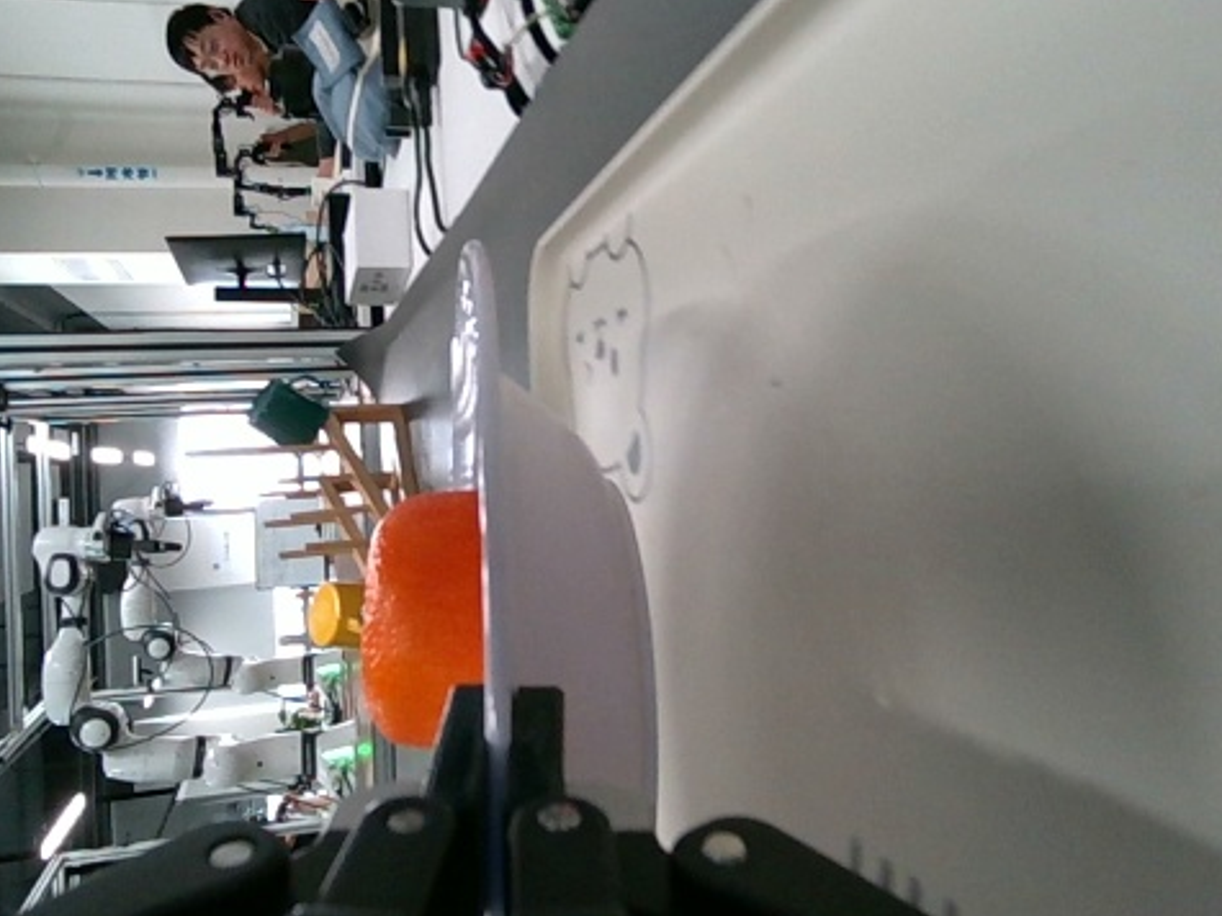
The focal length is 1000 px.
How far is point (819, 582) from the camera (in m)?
0.22
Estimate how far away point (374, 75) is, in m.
1.11
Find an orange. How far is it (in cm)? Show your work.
Position in the image: (423, 585)
Edge pixels: (421, 492), (421, 747)
Span in the image = 747 - 492 = 255 px
Real span ≈ 5.6 cm
Depth = focal length * real span / span in the image = 1000 * 5.6 / 255 = 22.0 cm
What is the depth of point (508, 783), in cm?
13.2
